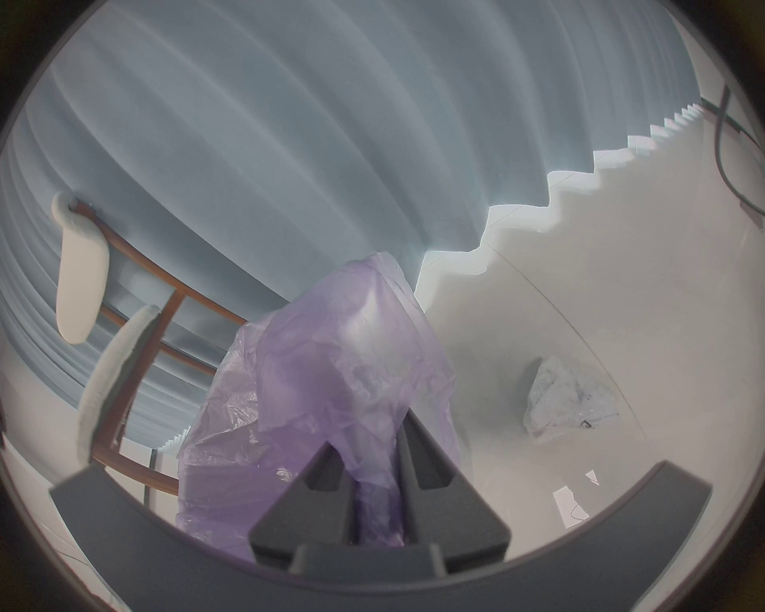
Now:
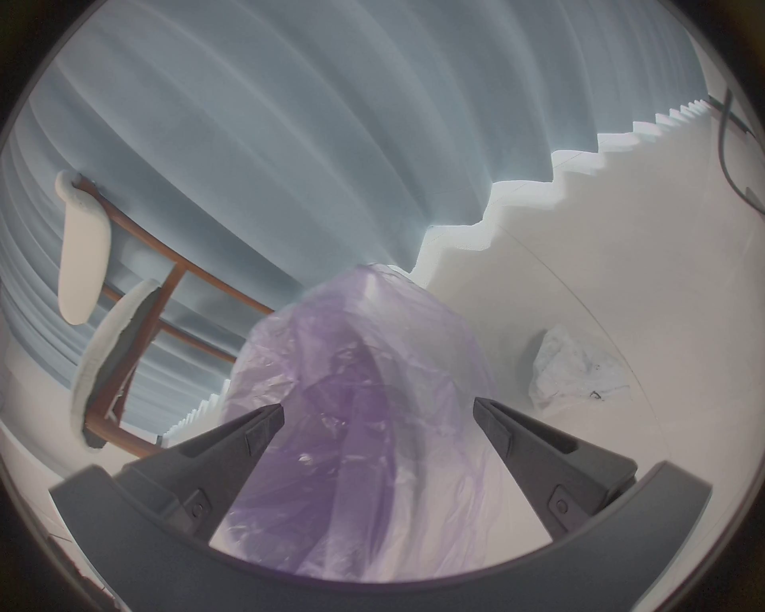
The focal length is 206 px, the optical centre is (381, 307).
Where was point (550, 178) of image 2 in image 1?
[546, 202]
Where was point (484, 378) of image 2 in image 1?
[481, 406]
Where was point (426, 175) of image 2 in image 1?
[424, 204]
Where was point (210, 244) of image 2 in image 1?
[209, 270]
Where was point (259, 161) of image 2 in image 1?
[257, 188]
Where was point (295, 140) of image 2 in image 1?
[293, 172]
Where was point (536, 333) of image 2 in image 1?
[530, 362]
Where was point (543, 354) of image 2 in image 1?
[537, 386]
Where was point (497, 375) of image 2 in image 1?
[493, 403]
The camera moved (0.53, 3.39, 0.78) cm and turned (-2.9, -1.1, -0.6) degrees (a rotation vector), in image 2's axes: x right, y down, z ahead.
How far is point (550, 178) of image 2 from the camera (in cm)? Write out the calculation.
Match in image 1: (546, 202)
Lens distortion: too large to triangulate
Depth: about 31.4 cm
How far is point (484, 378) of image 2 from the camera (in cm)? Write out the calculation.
Match in image 1: (481, 406)
Lens distortion: too large to triangulate
Depth: about 27.1 cm
